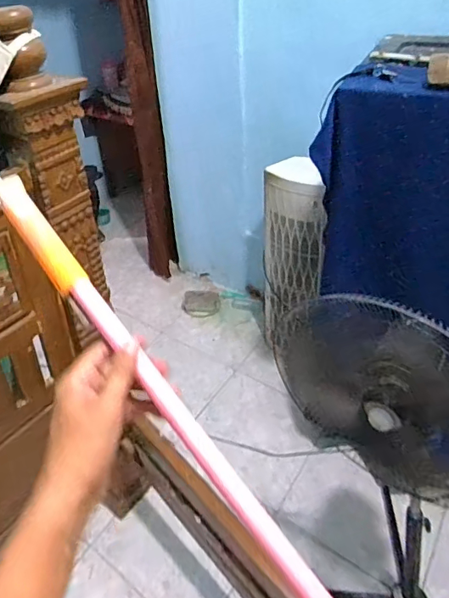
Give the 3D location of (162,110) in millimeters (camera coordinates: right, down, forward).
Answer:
(-279, -859, 2019)

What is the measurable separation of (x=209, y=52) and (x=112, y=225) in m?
1.302

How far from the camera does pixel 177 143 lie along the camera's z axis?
2.106m

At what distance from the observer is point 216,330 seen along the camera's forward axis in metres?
2.254

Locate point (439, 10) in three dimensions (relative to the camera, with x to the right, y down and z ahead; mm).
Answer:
(621, -839, 1295)

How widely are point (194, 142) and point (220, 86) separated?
0.300 metres

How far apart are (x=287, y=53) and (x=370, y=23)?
32.2cm

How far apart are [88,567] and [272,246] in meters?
1.135

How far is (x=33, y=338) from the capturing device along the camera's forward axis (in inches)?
44.60

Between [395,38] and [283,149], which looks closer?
[395,38]

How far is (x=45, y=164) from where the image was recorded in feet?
2.982

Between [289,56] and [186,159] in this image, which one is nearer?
[289,56]

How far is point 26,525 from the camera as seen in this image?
38.4 centimetres

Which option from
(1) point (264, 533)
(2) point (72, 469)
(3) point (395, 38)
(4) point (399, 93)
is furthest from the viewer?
(3) point (395, 38)

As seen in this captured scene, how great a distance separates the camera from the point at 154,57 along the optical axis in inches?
73.59

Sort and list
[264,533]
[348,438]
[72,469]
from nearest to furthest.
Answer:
1. [72,469]
2. [264,533]
3. [348,438]

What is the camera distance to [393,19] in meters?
1.397

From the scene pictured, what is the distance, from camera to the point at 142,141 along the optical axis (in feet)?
7.056

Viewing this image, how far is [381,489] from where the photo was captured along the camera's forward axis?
1.727 metres

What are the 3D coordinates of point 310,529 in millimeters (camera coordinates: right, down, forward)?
(230, 615, 1577)

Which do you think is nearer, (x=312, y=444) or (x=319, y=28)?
(x=319, y=28)

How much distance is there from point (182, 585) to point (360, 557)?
1.592 ft

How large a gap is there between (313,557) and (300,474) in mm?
256
